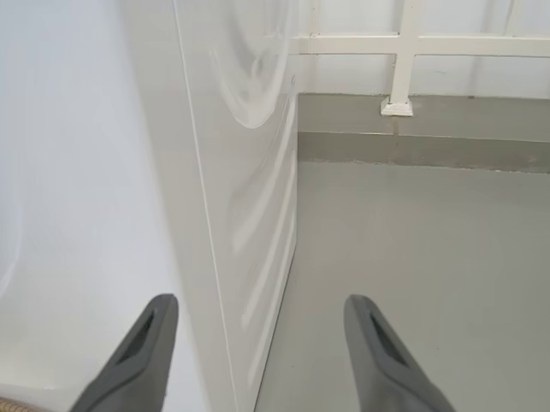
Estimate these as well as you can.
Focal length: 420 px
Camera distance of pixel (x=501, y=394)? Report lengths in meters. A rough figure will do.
around 0.53 m
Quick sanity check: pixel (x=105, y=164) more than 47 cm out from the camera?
no
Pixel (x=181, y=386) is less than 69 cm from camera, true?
yes
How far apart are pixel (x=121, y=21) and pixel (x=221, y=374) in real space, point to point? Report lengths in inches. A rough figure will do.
around 10 in
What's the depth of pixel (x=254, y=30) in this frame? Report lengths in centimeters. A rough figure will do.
around 35 cm
